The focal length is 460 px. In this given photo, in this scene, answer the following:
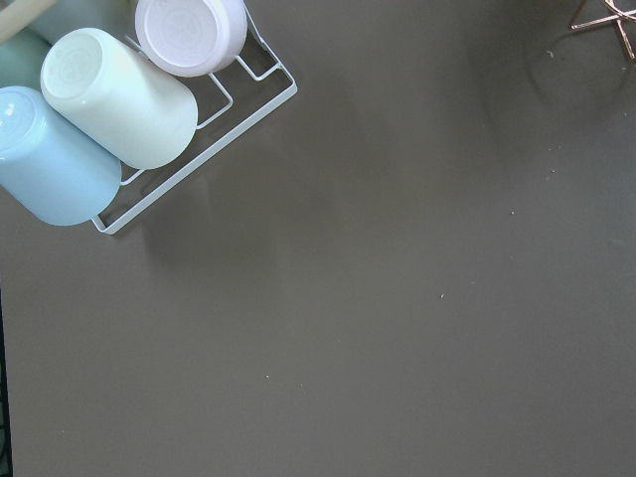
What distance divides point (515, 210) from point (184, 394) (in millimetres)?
325

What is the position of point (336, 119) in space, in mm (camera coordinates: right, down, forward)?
(16, -111, 423)

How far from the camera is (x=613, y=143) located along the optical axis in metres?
0.384

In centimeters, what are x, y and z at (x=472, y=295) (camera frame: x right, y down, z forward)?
(12.7, 4.5, 38.2)

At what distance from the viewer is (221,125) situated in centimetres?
43.9

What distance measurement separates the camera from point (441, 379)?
0.376m

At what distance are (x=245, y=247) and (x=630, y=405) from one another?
0.334 meters

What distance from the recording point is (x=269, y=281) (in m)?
0.410

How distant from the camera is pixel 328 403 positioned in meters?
0.386

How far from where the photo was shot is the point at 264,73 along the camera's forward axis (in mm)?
440

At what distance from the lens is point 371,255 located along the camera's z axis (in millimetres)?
400

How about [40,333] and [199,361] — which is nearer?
[199,361]

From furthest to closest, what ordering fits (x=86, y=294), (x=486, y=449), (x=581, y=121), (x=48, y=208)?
(x=86, y=294) → (x=581, y=121) → (x=486, y=449) → (x=48, y=208)

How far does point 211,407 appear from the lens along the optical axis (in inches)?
15.75

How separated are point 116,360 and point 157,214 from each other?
0.453 ft

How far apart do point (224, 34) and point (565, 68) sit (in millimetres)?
295

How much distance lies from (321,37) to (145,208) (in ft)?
0.762

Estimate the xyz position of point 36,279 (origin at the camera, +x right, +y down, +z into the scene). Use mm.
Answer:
(-271, 37, 444)

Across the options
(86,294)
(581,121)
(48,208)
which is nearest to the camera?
(48,208)

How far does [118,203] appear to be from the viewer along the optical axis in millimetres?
443

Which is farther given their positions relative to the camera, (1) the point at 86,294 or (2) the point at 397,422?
(1) the point at 86,294

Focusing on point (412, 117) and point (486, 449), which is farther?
point (412, 117)

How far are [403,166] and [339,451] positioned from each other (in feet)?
0.811
